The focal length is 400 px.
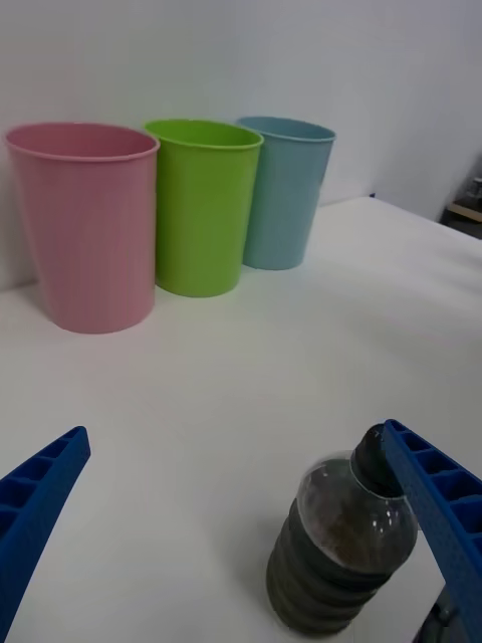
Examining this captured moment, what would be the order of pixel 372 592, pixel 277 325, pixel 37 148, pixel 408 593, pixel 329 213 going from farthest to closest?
1. pixel 329 213
2. pixel 277 325
3. pixel 37 148
4. pixel 408 593
5. pixel 372 592

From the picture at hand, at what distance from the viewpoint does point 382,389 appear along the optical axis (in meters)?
0.494

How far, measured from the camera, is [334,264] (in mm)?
765

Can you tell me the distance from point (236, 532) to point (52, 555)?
0.478 feet

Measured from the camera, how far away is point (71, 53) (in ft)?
1.560

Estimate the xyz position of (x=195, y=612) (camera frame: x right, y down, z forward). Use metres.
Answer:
(-0.032, 0.210, 0.284)

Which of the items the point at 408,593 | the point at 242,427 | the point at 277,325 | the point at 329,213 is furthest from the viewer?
the point at 329,213

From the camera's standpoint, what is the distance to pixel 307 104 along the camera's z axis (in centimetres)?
77.7

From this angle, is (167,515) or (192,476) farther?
(192,476)

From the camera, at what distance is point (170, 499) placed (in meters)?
0.350

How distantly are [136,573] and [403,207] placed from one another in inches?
52.71

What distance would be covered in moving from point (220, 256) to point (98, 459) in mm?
330

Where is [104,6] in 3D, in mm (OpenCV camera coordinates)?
(-163, -383, 473)

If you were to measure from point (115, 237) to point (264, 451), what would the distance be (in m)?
0.288

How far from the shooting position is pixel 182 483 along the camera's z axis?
1.194 feet

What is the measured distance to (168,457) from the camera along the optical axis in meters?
0.384

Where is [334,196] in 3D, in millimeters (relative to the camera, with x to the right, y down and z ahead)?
(249, -331, 1026)

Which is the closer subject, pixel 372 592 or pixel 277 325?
pixel 372 592

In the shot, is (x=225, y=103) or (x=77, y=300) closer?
(x=77, y=300)

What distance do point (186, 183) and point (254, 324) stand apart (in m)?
0.215

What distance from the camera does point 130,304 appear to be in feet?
1.711

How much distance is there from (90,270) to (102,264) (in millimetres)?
16

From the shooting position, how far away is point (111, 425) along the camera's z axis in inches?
16.11
